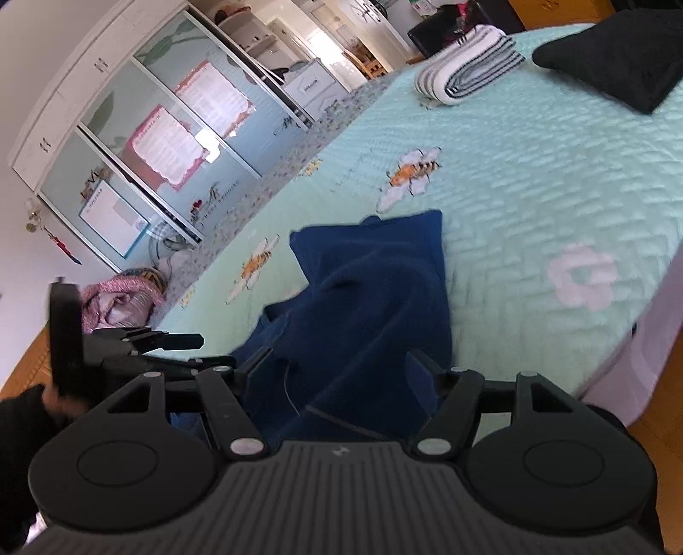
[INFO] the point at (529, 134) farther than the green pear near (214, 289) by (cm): no green pear visible
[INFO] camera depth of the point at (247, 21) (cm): 209.1
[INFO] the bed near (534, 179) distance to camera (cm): 24.5
